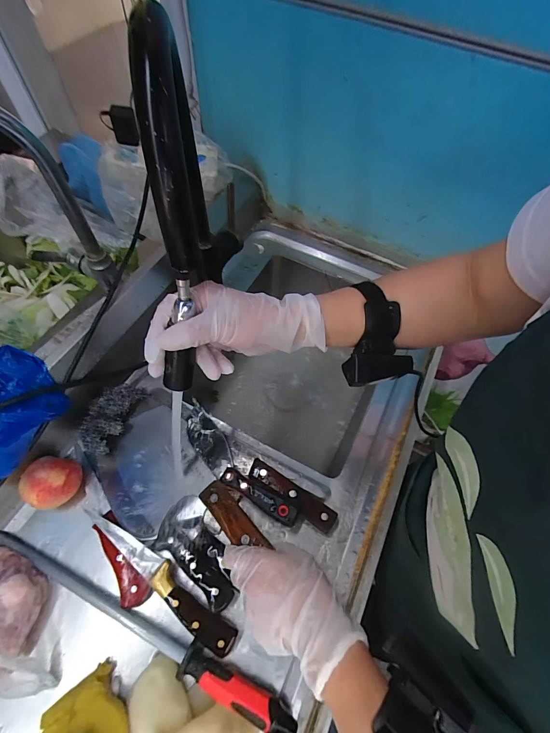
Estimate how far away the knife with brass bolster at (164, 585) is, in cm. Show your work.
Endpoints: (89, 513), (229, 653)
Real size ≈ 24.5 cm
Apparent size = √((229 − 89)² + (653 − 513)²) = 198 px
Focal length ≈ 330 px
Distance from the camera = focal length × real size / apparent size = 330 × 24.5 / 198 = 40.8 cm
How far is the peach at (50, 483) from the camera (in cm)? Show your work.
Endpoints: (18, 483), (82, 483)
Real size ≈ 8.7 cm
Apparent size = 82 − 18 = 64 px
Distance from the camera = focal length × real size / apparent size = 330 × 8.7 / 64 = 44.9 cm
